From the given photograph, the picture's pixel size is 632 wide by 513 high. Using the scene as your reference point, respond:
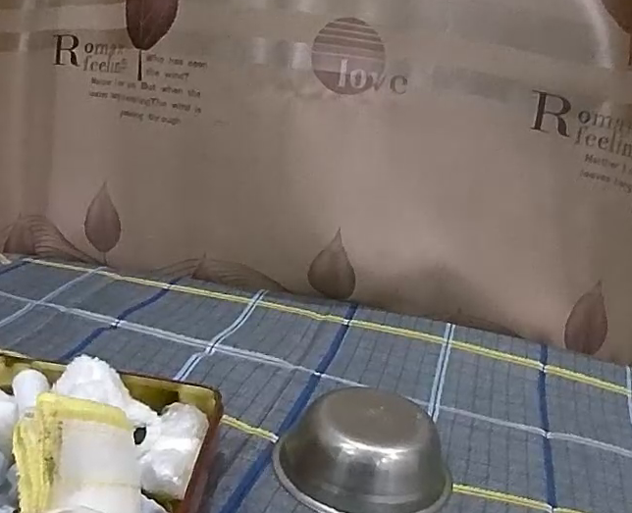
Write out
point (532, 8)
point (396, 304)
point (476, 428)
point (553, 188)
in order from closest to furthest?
1. point (476, 428)
2. point (532, 8)
3. point (553, 188)
4. point (396, 304)

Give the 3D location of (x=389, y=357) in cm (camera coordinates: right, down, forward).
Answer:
(7.1, 9.4, 56.9)

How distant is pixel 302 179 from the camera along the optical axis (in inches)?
24.02

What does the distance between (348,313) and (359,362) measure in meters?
0.09

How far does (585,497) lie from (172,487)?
0.30m

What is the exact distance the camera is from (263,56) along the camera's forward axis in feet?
1.89

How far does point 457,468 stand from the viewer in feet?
1.36

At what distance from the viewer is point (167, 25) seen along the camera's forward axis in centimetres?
58.1

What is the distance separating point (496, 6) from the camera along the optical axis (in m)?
0.54

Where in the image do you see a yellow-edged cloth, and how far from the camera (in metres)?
(63, 445), 0.256 metres

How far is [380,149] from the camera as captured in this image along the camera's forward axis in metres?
0.59

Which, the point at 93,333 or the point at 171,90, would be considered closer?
the point at 93,333

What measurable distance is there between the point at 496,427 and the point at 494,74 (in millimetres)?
328

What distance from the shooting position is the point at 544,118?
562mm

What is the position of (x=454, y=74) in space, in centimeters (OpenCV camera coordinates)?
(14.0, -18.0, 56.8)

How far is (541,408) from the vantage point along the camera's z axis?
1.683 feet

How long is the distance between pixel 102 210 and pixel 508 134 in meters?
0.47

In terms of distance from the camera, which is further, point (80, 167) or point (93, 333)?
point (80, 167)

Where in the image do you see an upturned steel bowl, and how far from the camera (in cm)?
[362,455], 35.8 cm
